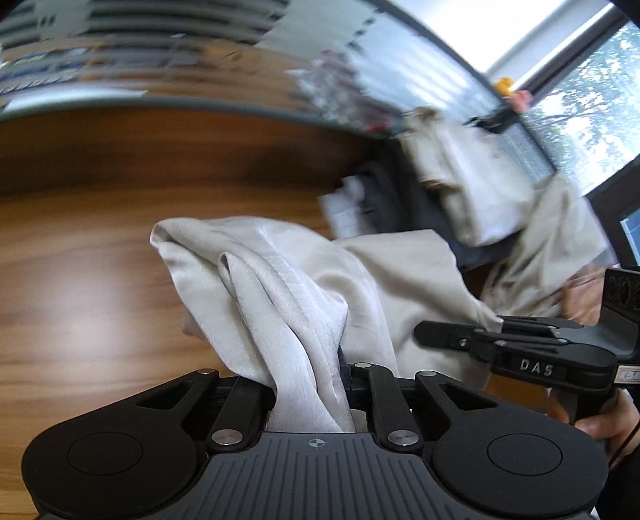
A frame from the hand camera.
Q: I'd like the distance from the camera to the spot at pixel (271,111). Round it.
A: 14 inches
Q: Checking: how far is the spot at pixel (120,211) from my camera right now? Round it.
A: 13 inches
Q: Do you think the spot at pixel (276,379) or the spot at pixel (538,173) is closer to the camera?
A: the spot at pixel (276,379)
Q: The spot at pixel (549,130) — depth? Round it.
A: 36 inches
Q: Guess how far the spot at pixel (94,320) is from the lens. Round it.
A: 10 inches
Q: Find the distance between the spot at pixel (179,98) and the camera. Round it.
A: 11 inches
Q: Compute the norm of the vector from the spot at pixel (94,320) to the spot at pixel (538,173). Round it.
A: 30 inches
Q: Next, the distance between the spot at pixel (120,211) and the spot at pixel (271,111). Round it.
A: 9 inches
